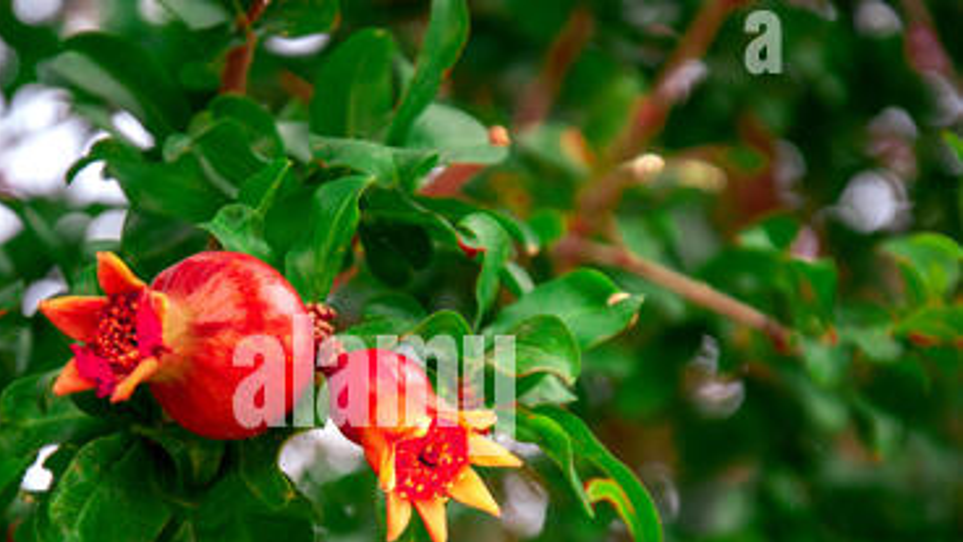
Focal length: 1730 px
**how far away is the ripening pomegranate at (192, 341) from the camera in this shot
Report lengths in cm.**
38.2

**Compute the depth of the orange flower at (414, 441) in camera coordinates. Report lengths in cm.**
38.7

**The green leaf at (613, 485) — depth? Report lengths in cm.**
42.3

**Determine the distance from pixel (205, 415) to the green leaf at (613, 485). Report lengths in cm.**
10.5

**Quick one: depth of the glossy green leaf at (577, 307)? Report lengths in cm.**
43.4

